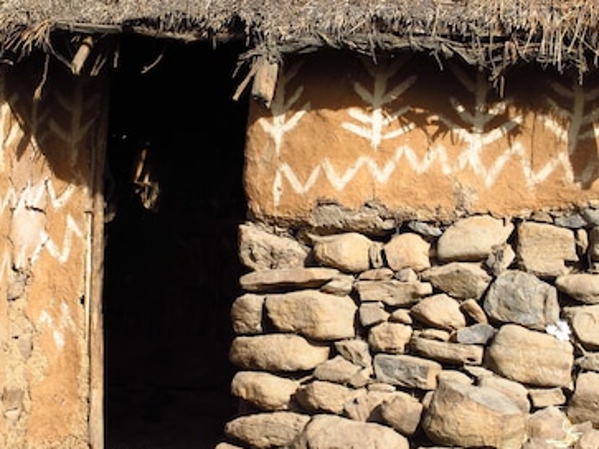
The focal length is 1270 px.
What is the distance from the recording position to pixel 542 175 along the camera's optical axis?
5.24m

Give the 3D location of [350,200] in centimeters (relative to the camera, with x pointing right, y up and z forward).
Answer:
(21, 10, 536)

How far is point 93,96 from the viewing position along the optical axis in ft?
20.3

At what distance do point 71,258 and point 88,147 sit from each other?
0.55 m

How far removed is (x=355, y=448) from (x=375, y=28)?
169cm

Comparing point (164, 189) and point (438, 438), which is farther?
point (164, 189)

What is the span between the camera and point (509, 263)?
17.1 ft

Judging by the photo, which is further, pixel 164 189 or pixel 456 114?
pixel 164 189

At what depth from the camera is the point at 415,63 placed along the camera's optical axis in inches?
212

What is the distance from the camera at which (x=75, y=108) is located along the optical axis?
614cm

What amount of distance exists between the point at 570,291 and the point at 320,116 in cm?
126

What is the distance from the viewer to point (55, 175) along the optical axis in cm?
610

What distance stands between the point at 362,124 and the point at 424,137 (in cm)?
27

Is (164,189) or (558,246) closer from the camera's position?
(558,246)

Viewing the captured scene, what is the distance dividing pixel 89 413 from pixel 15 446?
450 millimetres

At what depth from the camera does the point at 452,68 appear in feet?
17.5

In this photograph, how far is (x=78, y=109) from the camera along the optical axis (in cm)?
615

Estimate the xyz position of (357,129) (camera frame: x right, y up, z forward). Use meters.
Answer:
(0.24, 0.40, 5.36)

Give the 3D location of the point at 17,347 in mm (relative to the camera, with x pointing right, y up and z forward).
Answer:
(-1308, -570, 5844)

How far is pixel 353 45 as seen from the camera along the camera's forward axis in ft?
17.0

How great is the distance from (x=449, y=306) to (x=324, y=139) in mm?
884
